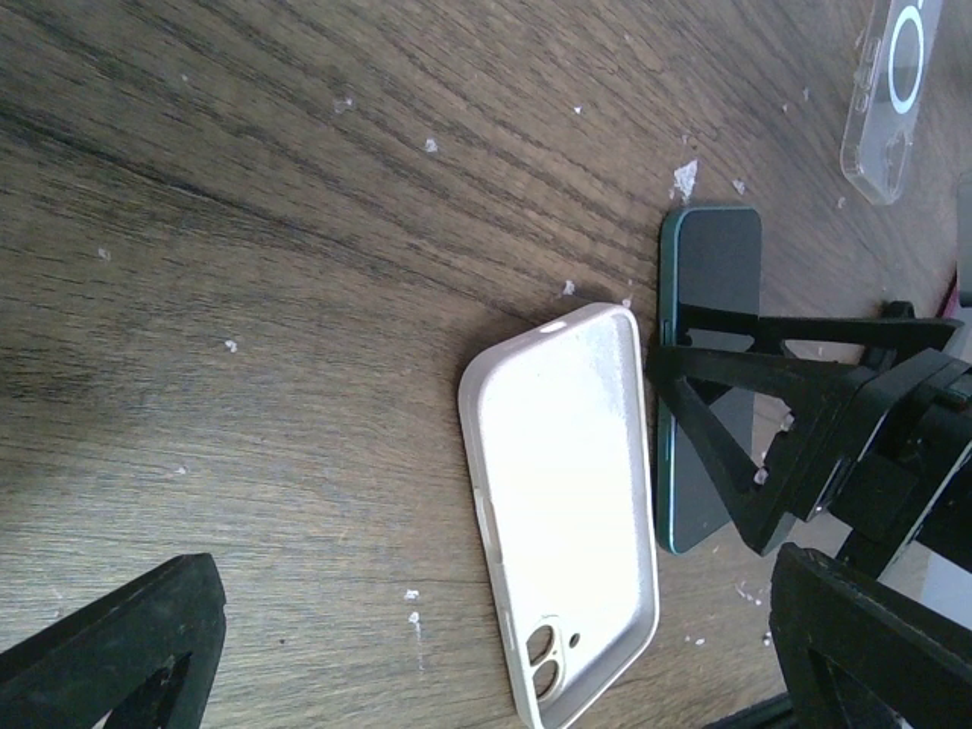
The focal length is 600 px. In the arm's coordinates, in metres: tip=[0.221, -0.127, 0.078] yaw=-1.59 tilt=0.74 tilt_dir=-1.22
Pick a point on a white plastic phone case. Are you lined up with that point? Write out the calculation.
White plastic phone case: pixel (552, 401)
Spot straight below the gripper: (307, 467)
Error right in the picture ≈ 0.084 m
Error up in the picture ≈ 0.005 m
Picture right, in the arm's axes = (cos(yaw), sin(yaw)) = (cos(-1.59), sin(-1.59)) = (-0.019, -1.000)
Picture up, in the arm's axes = (-sin(yaw), cos(yaw)) = (1.000, -0.019)
Move = error right × picture right + error up × picture up = 0.084 × (-0.019, -1.000) + 0.005 × (1.000, -0.019) = (0.003, -0.084) m
Goal = tip + move = (0.221, -0.127) + (0.003, -0.084) = (0.224, -0.211) m
Distance to move = √(0.003² + (-0.084)²) = 0.084 m
Lined up (within 0.02 m)? 0.084 ≥ 0.02, so no
